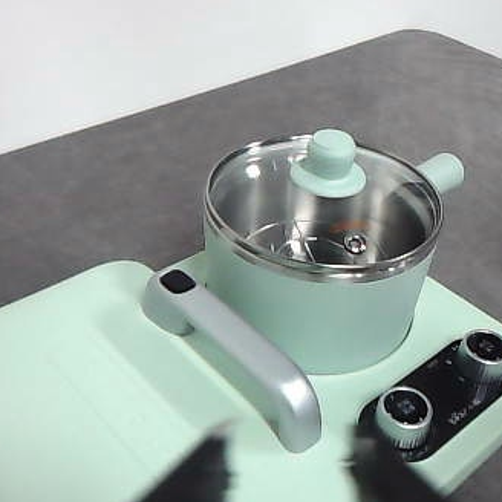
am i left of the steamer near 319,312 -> yes
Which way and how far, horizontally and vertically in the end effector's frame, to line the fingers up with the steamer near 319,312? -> It's 0.016 metres right and 0.096 metres down in the gripper's frame.
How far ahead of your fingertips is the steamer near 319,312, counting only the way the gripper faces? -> Around 0.283 metres forward.
